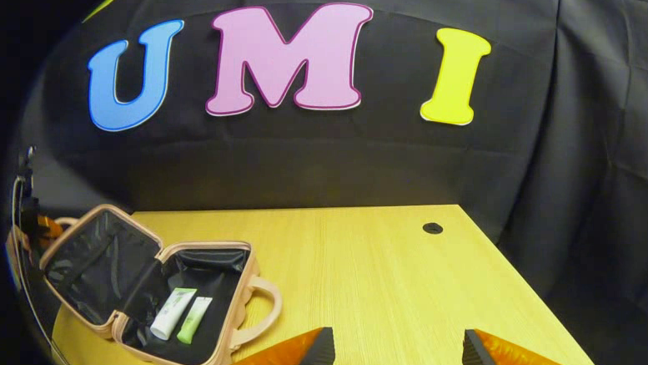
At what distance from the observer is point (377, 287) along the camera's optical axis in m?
0.472

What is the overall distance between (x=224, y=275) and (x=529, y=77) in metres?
1.017

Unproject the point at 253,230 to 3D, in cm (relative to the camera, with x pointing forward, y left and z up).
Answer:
(69.5, 19.3, -13.9)

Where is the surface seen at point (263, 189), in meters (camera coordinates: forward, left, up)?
(0.746, 0.173, -0.017)

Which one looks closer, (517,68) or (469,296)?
(469,296)

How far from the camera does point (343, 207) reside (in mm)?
793

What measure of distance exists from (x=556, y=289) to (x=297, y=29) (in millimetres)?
1146

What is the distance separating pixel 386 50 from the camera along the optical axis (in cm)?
55.5

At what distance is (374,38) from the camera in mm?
538

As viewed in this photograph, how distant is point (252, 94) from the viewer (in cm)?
58.2

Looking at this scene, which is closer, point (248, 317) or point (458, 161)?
point (248, 317)

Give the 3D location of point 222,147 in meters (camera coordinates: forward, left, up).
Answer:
(0.655, 0.267, 0.107)

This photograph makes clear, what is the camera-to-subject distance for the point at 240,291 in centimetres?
40.0

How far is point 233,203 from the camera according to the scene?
77.7 cm

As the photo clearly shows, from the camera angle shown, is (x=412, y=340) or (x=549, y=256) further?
(x=549, y=256)

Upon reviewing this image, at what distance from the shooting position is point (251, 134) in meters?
0.642

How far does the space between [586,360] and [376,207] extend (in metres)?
0.718

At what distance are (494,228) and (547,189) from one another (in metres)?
0.272

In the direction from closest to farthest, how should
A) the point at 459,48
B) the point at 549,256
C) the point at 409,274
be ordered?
1. the point at 409,274
2. the point at 459,48
3. the point at 549,256

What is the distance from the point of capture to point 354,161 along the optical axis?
2.295ft

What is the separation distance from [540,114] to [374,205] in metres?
0.659

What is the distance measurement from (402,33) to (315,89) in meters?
0.257

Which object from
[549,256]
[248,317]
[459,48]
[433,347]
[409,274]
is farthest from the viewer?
[549,256]
